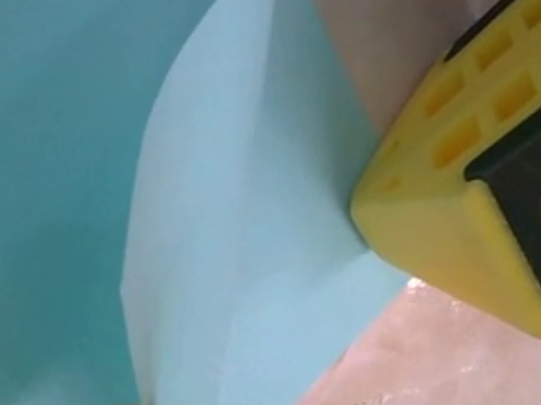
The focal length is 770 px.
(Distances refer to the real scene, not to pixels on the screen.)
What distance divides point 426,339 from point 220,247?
0.188ft

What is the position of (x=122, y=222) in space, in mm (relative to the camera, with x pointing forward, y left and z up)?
(131, 26, -3)

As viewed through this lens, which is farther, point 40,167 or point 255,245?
point 255,245

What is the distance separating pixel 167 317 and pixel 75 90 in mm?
43

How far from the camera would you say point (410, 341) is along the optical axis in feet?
0.565

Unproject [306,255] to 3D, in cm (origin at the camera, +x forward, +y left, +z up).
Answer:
(15.5, -0.7, -1.0)

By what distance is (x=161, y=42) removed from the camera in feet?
0.440

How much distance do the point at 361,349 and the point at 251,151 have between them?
49 mm

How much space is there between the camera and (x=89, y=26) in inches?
4.96

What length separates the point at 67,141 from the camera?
0.409 feet

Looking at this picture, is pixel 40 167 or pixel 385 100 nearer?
pixel 40 167

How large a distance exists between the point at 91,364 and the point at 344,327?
55mm

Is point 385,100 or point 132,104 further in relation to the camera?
point 385,100

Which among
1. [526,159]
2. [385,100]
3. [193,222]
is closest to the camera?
[526,159]

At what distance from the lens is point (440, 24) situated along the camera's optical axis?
0.569 ft

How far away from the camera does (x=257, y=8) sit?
0.146m

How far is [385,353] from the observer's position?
0.552 feet

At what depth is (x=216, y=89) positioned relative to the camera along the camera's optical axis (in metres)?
0.141

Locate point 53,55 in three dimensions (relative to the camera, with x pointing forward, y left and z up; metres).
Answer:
(0.122, 0.035, 0.024)

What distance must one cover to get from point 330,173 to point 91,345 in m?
0.059

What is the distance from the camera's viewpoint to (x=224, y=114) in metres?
0.142

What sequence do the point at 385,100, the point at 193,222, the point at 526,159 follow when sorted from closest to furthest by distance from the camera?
the point at 526,159, the point at 193,222, the point at 385,100

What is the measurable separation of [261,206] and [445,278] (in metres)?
0.035
